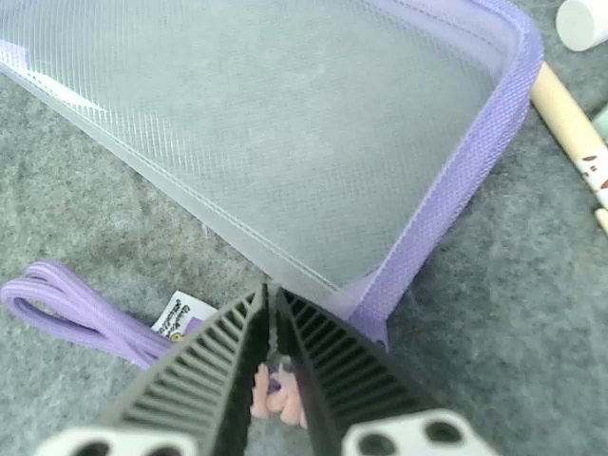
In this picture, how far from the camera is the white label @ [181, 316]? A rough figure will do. 0.14 m
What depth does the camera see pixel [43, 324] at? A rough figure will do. 0.14 m
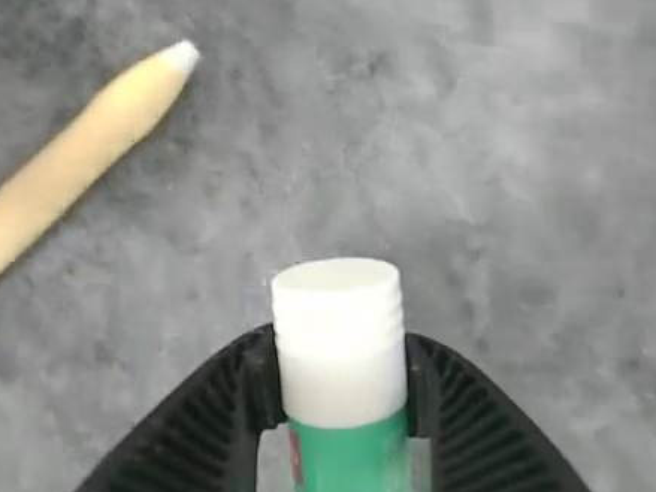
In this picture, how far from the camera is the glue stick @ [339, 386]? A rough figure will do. 0.11 m
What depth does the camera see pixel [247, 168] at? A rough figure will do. 0.15 m
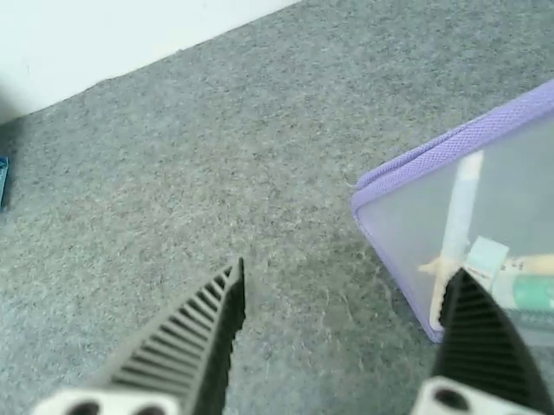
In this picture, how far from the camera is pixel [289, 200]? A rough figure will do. 0.33 m
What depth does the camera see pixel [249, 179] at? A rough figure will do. 0.36 m
